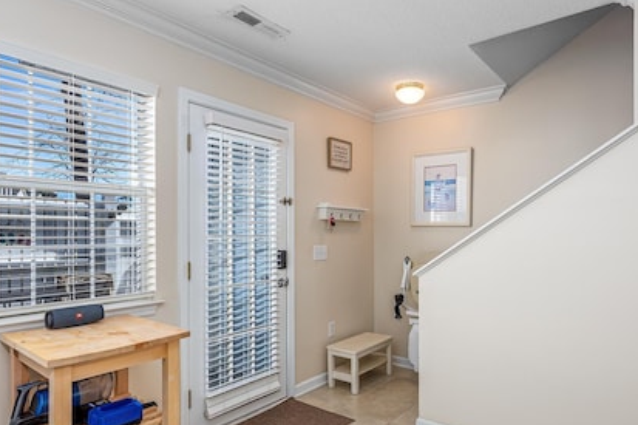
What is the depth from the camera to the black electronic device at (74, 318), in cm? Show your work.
Edges: (44, 320), (105, 312)
Real size parallel to the image plane ≈ 27.8 cm
Size in pixels = √((105 - 44)² + (320 - 312)²) = 62 px
Focal length ≈ 410 px
Depth = focal length · real size / size in pixels = 410 · 27.8 / 62 = 183.8 cm
